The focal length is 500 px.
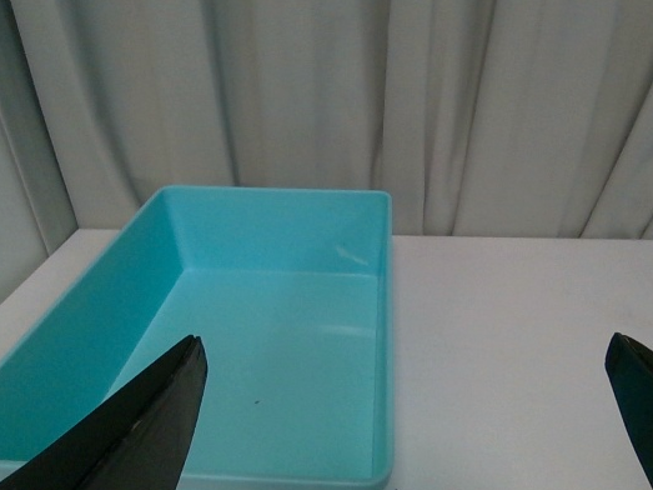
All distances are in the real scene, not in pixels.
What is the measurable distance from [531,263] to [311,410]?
324 mm

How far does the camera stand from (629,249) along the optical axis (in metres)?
0.59

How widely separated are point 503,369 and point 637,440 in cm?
36.7

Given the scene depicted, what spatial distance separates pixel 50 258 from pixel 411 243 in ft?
1.41

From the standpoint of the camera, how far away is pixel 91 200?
631 millimetres

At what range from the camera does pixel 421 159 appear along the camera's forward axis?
54.5 cm

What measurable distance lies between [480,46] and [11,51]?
47.3 cm

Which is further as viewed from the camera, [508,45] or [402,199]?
[402,199]

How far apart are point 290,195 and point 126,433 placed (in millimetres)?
446

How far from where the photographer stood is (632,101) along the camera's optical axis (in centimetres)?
50.6

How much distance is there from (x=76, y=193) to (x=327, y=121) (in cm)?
32.7

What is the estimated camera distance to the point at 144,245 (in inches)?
19.19

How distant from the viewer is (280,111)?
52.8 cm

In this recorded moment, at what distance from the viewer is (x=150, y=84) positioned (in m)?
0.54

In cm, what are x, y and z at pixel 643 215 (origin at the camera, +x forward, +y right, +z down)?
(58.3, 38.7, -3.6)

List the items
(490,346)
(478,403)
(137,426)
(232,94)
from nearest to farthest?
(137,426) < (478,403) < (490,346) < (232,94)

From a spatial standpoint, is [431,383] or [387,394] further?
[431,383]

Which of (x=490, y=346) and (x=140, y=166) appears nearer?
(x=490, y=346)

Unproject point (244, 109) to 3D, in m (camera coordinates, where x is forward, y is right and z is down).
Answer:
(0.547, -0.089, -0.148)

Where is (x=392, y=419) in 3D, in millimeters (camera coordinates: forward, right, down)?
(277, 37, 97)

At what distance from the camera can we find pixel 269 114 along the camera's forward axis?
1.742 ft

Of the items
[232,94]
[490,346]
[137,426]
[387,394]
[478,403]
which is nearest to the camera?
[137,426]

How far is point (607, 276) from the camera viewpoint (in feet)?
1.78
